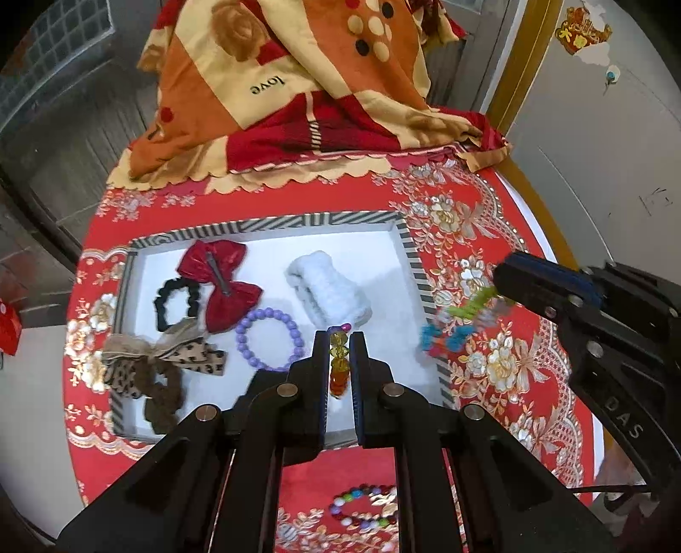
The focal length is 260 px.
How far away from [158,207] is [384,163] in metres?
0.356

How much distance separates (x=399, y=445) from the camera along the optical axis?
0.199ft

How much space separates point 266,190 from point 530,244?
414 millimetres

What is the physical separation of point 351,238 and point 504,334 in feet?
0.735

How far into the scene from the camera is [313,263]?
0.241 metres

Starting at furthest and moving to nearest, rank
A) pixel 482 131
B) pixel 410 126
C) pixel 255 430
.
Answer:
pixel 482 131 > pixel 410 126 > pixel 255 430

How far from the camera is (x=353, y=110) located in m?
0.369

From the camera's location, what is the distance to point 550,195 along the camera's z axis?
53.0cm

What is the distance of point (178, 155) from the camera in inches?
13.30

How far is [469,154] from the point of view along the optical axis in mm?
398

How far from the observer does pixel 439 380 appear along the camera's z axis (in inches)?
8.71

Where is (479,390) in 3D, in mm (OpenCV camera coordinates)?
(156, 123, 238)

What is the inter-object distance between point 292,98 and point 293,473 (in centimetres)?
50.1

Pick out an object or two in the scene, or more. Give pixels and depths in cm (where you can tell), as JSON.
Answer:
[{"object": "leopard bow", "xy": [170, 353], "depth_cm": 20.4}, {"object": "multicolour bead bracelet", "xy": [339, 366]}, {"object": "white fluffy scrunchie", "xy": [328, 294], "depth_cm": 23.1}, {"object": "black scrunchie", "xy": [175, 304], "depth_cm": 25.3}, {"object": "purple bead bracelet", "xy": [270, 338]}, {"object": "red bow", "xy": [219, 289], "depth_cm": 25.0}]

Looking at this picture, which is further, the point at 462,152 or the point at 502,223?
the point at 462,152

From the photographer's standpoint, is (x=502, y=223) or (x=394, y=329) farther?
(x=502, y=223)

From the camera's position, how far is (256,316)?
25.3 centimetres

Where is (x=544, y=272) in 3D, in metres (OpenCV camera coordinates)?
(0.096, -0.002, 0.094)
